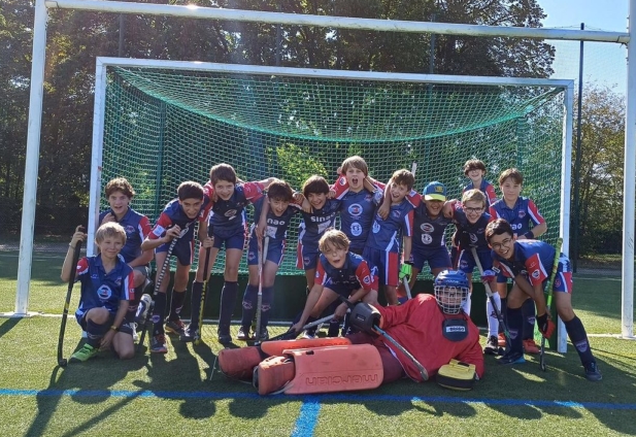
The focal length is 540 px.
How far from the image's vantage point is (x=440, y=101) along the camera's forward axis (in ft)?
24.1

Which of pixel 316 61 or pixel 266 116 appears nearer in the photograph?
pixel 266 116

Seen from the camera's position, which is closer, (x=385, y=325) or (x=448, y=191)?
(x=385, y=325)

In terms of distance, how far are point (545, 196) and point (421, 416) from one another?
4216mm

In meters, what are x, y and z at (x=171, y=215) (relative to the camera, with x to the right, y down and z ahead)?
(-1.19, -0.02, 4.39)

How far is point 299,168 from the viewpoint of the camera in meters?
7.93

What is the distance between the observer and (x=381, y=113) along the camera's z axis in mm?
7749

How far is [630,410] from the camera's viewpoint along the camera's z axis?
3093 millimetres

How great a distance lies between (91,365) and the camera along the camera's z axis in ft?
12.4

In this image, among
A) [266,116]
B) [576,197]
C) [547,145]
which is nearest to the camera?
[547,145]

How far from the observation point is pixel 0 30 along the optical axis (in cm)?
2377

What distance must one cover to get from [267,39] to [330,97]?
344 inches

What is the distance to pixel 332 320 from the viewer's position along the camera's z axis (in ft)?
14.1

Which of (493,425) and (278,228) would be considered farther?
(278,228)

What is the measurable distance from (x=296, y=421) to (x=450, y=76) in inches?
157

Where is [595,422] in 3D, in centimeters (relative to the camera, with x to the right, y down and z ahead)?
(148, 109, 287)

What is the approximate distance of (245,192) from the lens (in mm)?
4720

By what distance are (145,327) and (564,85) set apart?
173 inches

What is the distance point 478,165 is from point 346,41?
1058 cm

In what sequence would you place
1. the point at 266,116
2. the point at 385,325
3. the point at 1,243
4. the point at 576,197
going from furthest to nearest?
the point at 1,243 > the point at 576,197 > the point at 266,116 > the point at 385,325

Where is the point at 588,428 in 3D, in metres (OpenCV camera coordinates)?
(1.39, 1.08, 2.77)

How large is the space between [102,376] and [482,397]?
2.42 meters

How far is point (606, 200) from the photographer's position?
63.6ft
